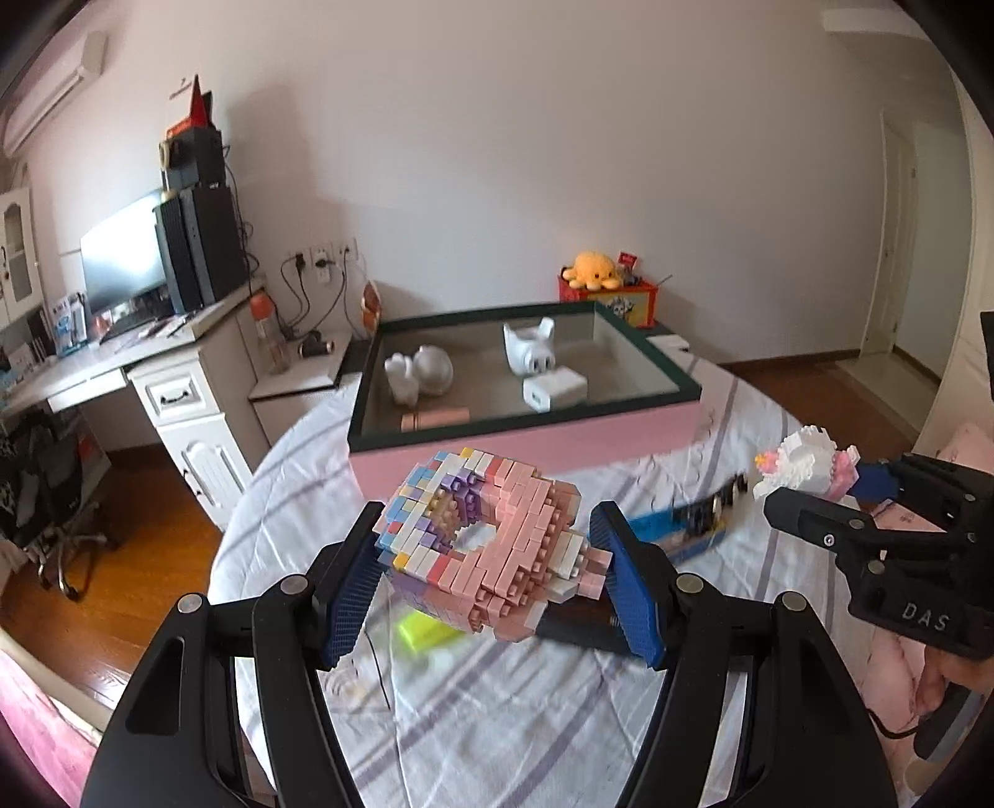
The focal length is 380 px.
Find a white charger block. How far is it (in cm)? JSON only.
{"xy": [553, 391], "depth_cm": 34.3}
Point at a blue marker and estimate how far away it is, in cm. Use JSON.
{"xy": [671, 519], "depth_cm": 22.3}
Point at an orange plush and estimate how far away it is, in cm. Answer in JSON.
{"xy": [594, 269], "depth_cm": 119.4}
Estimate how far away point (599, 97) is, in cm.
102.0
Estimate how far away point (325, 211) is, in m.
1.108
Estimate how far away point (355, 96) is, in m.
0.907
